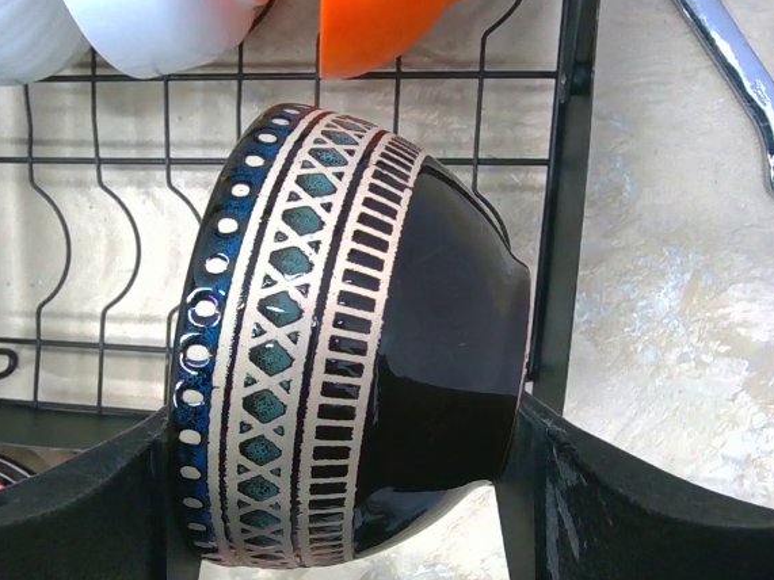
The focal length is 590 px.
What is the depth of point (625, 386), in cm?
28.5
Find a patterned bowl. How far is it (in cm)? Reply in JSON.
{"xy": [347, 371], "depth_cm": 9.8}
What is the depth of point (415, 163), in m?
0.117
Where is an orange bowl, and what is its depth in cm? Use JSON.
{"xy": [376, 26], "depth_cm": 19.4}
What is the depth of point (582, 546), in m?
0.081
